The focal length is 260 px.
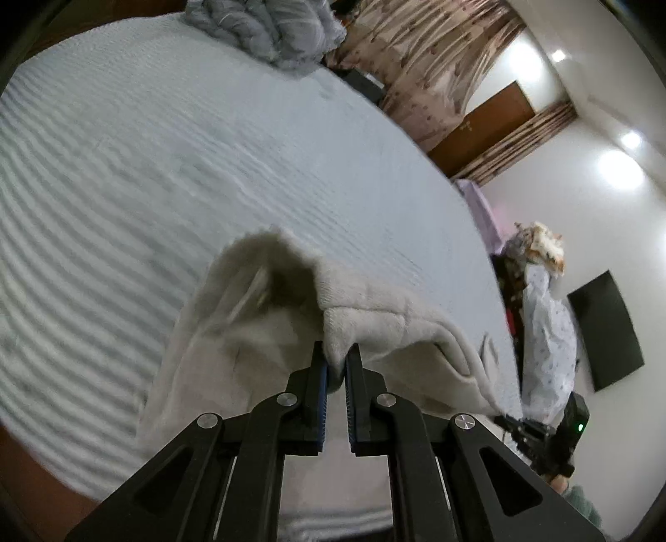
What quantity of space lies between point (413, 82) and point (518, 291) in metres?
2.684

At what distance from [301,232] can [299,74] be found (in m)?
0.726

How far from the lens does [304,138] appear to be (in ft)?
1.441

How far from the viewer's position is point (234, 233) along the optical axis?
0.250 m

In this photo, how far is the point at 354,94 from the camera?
99.7cm

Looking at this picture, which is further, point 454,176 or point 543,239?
point 454,176

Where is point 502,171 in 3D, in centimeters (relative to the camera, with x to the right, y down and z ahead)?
(254.1, -164.1, 294.3)

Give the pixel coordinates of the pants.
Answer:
(375, 321)

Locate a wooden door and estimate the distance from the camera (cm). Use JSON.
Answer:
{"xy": [487, 121], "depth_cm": 255.5}

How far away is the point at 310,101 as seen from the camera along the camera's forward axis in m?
0.567

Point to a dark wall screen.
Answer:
(608, 329)

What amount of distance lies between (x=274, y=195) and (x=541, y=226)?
269.8cm

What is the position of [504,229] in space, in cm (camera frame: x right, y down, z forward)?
(207.6, -62.0, 253.5)

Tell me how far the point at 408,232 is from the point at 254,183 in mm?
378

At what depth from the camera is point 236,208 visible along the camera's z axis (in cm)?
26.4

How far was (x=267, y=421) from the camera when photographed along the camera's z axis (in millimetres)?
64

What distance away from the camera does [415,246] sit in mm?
549

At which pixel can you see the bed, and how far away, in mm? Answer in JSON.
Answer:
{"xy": [167, 159], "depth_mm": 223}

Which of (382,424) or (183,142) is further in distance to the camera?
(183,142)

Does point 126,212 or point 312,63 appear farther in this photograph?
point 312,63

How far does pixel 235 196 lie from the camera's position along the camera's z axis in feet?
0.886
